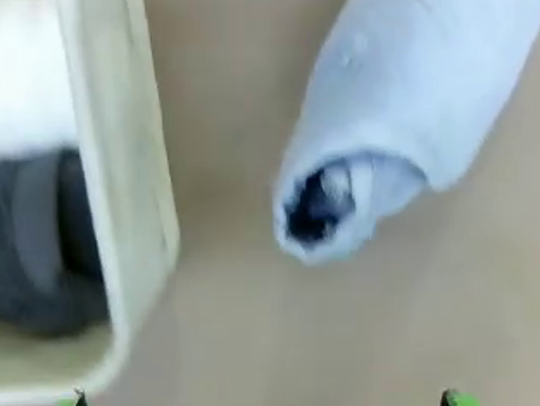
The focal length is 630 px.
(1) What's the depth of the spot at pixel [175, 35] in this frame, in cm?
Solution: 33.2
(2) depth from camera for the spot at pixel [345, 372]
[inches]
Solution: 14.2
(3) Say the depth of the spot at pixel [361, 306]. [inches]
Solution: 13.9
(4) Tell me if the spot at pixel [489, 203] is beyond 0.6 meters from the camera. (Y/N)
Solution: N.
